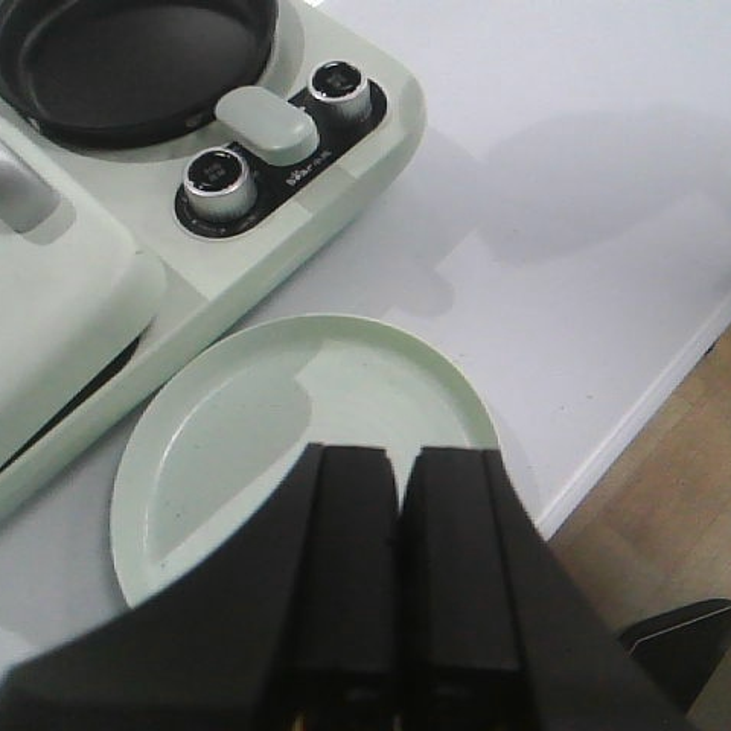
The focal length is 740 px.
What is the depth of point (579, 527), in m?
1.170
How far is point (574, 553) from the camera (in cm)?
115.1
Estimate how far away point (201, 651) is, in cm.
6.8
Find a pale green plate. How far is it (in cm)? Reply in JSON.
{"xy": [268, 413], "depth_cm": 38.3}
